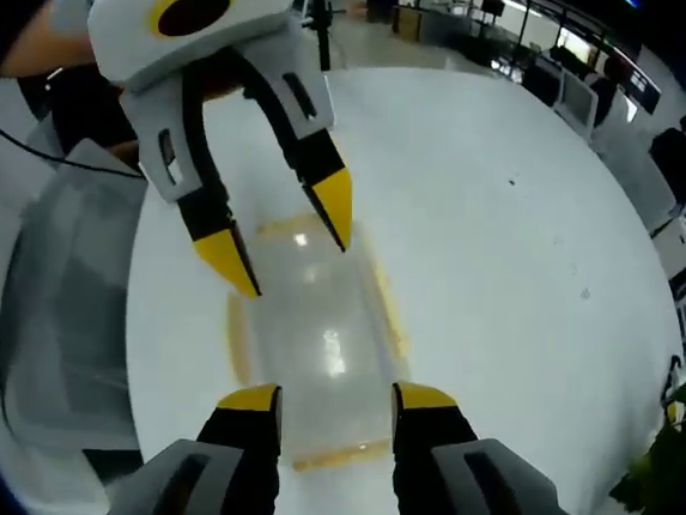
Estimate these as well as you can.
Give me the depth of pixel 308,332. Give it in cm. 22.9 centimetres
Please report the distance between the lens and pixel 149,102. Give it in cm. 7.3 centimetres
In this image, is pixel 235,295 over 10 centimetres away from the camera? yes
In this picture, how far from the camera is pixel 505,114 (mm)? 464 millimetres
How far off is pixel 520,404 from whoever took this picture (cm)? 18.4 centimetres
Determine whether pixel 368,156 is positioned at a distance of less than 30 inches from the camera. yes
